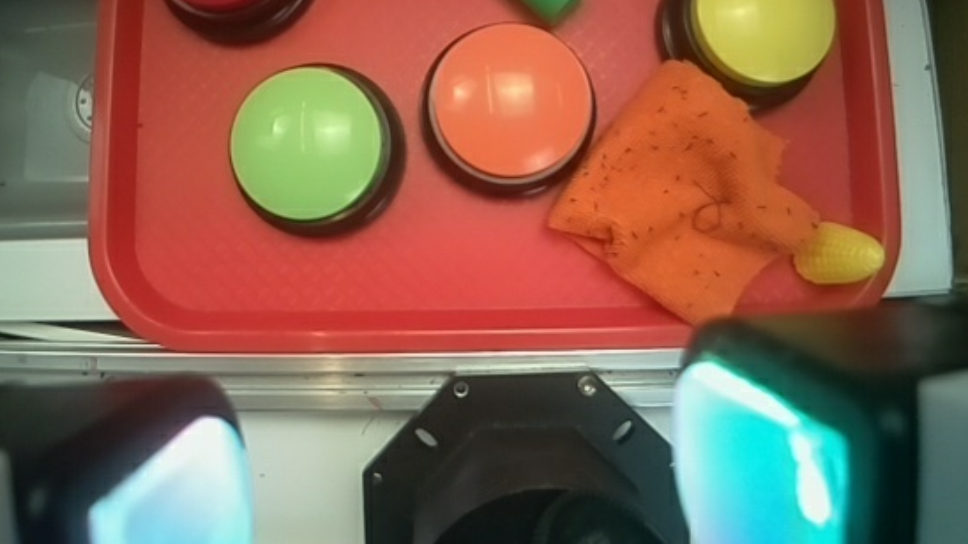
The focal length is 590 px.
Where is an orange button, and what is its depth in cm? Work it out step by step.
Pixel: (509, 103)
Edges: (448, 47), (568, 167)
Span in the image = sqrt((568 - 448)^2 + (167 - 47)^2) = 170 px
Real span ≈ 8.0 cm
Distance from the camera = focal length * real span / span in the image = 590 * 8.0 / 170 = 27.8 cm
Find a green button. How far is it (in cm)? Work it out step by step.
Pixel: (310, 145)
Edges: (251, 200), (361, 90)
Span in the image = sqrt((361 - 251)^2 + (200 - 90)^2) = 156 px
Real span ≈ 7.3 cm
Distance from the camera = focal length * real span / span in the image = 590 * 7.3 / 156 = 27.6 cm
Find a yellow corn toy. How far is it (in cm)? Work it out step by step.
Pixel: (841, 249)
Edges: (817, 284), (862, 232)
Span in the image = sqrt((862 - 817)^2 + (284 - 232)^2) = 69 px
Real span ≈ 3.4 cm
Distance from the camera = focal length * real span / span in the image = 590 * 3.4 / 69 = 29.1 cm
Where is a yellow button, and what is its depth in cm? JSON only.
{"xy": [758, 13], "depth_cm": 27.1}
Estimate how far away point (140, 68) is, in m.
0.306
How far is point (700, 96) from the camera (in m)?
0.269
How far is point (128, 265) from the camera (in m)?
0.295
